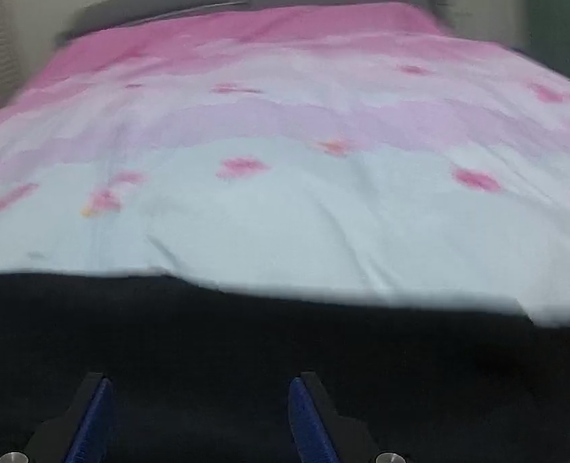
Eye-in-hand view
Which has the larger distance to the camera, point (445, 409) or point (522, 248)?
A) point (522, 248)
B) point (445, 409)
A

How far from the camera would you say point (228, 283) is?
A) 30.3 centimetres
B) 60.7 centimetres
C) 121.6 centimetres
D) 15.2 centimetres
A

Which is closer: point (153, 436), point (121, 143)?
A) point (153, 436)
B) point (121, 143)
A

